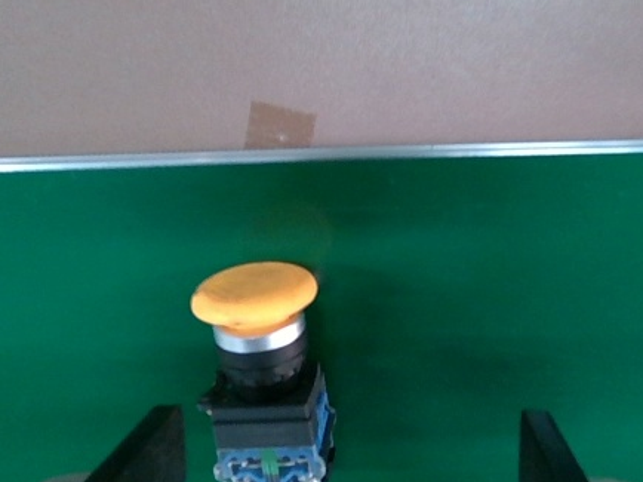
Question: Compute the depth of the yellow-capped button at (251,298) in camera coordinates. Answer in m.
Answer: The camera is 0.174 m from the yellow-capped button at (251,298).

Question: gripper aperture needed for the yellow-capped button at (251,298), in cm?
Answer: Just about 3.9 cm.

